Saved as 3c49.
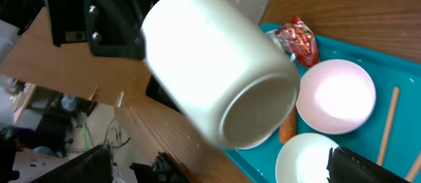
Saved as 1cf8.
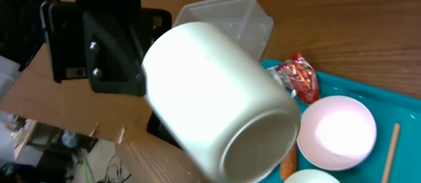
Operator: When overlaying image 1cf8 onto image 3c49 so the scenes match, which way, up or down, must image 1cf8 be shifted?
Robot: Up
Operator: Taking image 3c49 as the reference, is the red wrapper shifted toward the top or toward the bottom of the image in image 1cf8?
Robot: Toward the bottom
